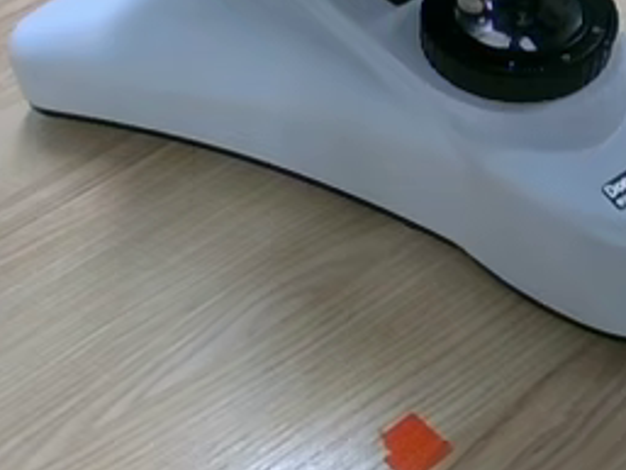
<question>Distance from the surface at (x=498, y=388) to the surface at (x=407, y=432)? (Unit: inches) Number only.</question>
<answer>1.4</answer>
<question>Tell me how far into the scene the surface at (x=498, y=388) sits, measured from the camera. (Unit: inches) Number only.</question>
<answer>12.9</answer>
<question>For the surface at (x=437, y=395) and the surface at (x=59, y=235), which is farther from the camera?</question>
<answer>surface at (x=59, y=235)</answer>
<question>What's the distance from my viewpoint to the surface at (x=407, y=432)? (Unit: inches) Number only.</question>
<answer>12.6</answer>
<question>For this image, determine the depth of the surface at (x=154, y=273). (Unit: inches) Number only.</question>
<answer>14.5</answer>
